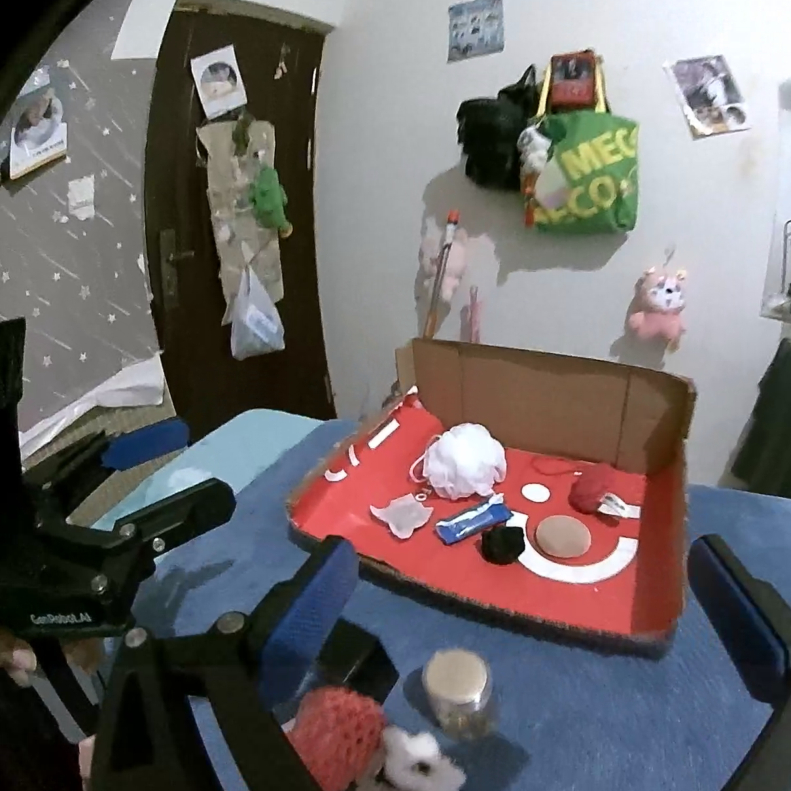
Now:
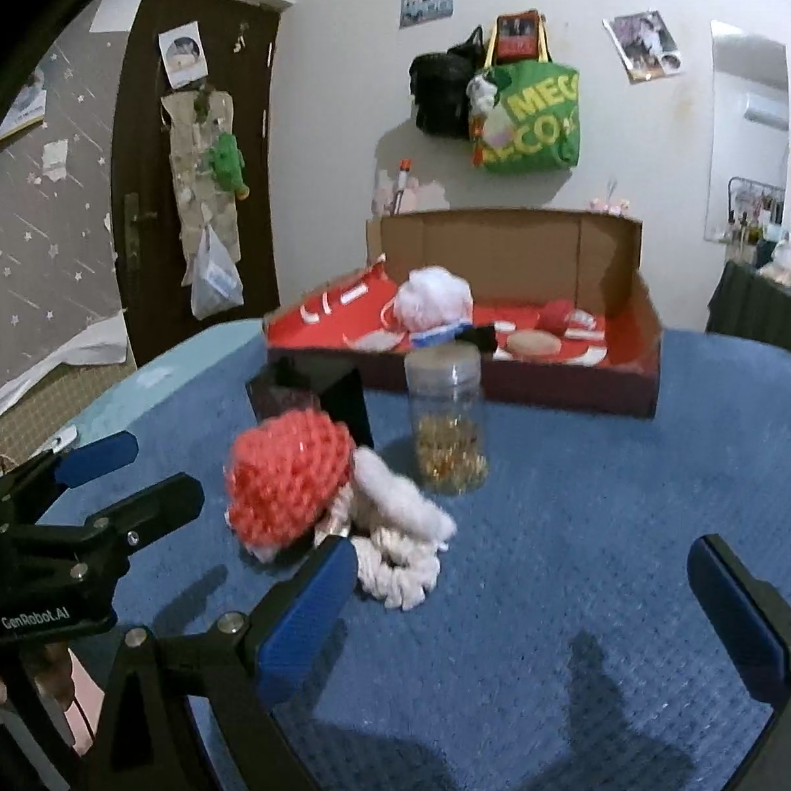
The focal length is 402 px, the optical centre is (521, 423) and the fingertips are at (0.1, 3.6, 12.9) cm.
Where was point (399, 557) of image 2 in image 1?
out of view
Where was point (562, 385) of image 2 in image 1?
[578, 637]
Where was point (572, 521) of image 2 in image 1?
[561, 782]
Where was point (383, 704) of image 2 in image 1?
out of view
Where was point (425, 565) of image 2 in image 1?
out of view
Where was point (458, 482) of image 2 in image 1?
[469, 738]
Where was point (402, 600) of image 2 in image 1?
out of view
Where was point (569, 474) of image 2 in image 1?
[568, 729]
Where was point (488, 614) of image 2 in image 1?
out of view
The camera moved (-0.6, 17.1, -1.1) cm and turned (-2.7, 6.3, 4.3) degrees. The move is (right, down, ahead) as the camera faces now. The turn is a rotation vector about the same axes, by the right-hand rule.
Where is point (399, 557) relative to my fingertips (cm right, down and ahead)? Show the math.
In image 1: out of view, so can't triangulate
Estimated depth ≈ 16.3 cm
Right of the camera ≈ -5.3 cm
Down from the camera ≈ 5.9 cm
Offset = (right, down, depth) − fingertips = (-5.3, 5.9, 16.3) − (0.1, 3.6, 12.9) = (-5.4, 2.3, 3.4) cm
Is that point where the fingertips would close? no
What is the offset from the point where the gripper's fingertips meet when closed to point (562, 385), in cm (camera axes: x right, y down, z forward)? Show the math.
In image 1: (578, 637)
Lens distortion: too large to triangulate
Estimated depth ≈ 29.0 cm
Right of the camera = (x − centre x) × depth / focal length = (562 − 521) × 29.0 / 402 = 3.0 cm
Down from the camera = (y − centre y) × depth / focal length = (385 − 423) × 29.0 / 402 = -2.7 cm
Offset = (right, down, depth) − fingertips = (3.0, -2.7, 29.0) − (0.1, 3.6, 12.9) = (2.9, -6.3, 16.1) cm
Is that point where the fingertips would close? no
